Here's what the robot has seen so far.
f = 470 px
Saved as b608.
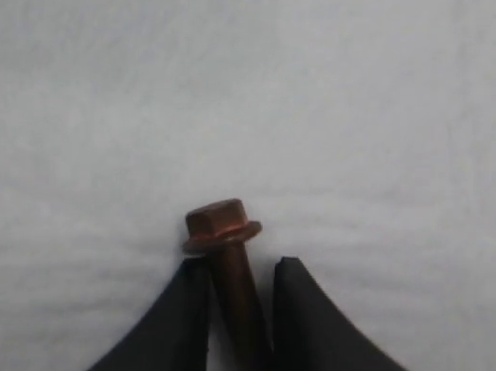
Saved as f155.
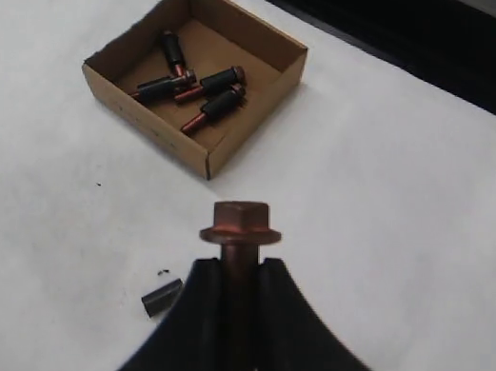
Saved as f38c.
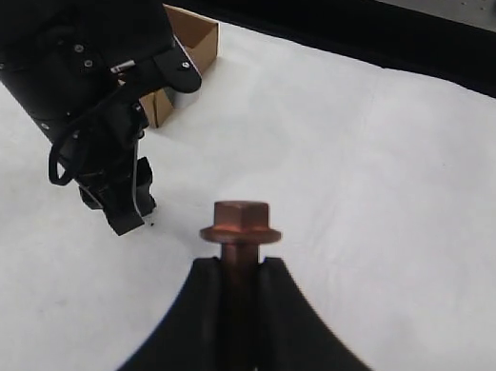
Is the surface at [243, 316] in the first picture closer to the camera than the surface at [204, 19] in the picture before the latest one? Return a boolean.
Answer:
True
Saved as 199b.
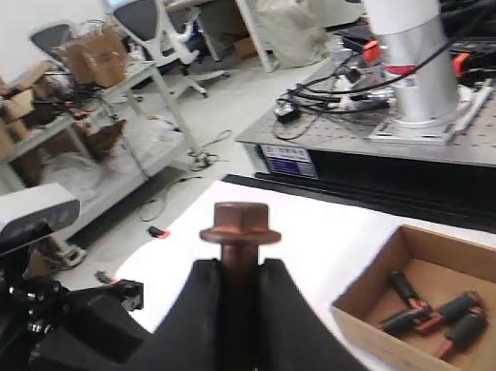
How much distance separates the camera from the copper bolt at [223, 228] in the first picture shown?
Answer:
Around 0.104 m.
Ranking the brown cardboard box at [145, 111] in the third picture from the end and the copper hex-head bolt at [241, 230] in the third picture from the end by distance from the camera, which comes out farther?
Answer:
The brown cardboard box.
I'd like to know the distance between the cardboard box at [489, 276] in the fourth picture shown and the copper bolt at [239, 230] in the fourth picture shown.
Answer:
Around 0.501 m.
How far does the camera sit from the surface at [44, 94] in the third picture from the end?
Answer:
Around 0.455 m.
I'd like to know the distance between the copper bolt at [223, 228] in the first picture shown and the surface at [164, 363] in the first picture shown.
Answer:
Around 0.038 m.
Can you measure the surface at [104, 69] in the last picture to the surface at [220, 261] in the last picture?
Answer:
Around 2.362 m.
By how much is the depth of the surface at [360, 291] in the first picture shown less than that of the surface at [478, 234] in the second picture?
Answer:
0.293 m.
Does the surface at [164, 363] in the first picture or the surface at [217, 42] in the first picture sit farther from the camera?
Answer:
The surface at [217, 42] in the first picture.
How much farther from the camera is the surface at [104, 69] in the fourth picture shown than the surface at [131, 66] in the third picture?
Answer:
2.000 m.
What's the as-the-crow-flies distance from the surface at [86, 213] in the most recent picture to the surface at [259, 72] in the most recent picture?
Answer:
Around 1.768 m.
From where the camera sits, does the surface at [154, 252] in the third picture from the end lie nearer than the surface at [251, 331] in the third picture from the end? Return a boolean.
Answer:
False
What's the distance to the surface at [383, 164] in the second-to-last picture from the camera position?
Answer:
Around 0.513 m.
